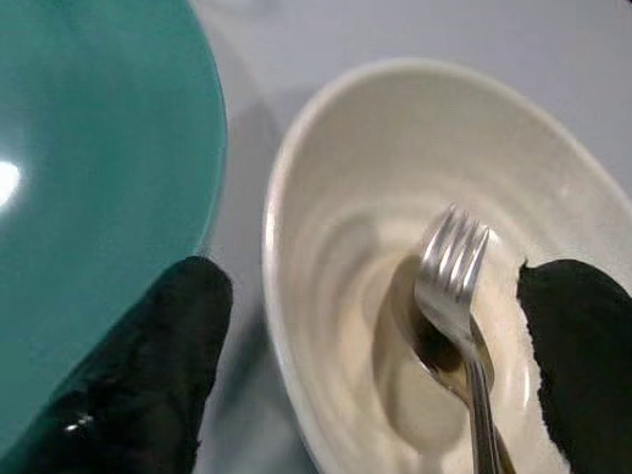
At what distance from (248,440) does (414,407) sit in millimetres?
56

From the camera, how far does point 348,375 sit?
0.16 meters

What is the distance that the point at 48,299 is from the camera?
0.12 m

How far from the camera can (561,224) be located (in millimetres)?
193

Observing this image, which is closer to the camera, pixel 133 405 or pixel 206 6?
pixel 133 405

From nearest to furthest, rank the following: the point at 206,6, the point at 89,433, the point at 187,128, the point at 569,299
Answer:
the point at 89,433, the point at 569,299, the point at 187,128, the point at 206,6

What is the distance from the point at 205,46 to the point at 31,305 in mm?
85

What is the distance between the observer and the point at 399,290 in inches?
6.95

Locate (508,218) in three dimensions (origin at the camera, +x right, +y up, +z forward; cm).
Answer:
(7.7, 0.7, 19.6)

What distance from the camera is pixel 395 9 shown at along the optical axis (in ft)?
0.91

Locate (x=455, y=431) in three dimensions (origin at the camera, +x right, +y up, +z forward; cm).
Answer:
(4.7, -6.6, 16.4)

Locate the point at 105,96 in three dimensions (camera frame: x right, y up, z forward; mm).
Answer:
(-62, 41, 149)

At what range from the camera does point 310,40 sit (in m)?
0.23

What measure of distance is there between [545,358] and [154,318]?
2.75 inches

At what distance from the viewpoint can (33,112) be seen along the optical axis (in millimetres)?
143

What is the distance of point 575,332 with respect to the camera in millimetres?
81

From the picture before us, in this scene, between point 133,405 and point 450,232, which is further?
point 450,232

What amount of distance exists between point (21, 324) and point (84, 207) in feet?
0.11

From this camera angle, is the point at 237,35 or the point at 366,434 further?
the point at 237,35

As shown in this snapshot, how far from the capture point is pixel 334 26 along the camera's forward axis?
0.24 m

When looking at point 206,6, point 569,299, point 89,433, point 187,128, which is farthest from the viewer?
point 206,6

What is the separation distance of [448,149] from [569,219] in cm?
5.8

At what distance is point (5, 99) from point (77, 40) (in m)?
0.03
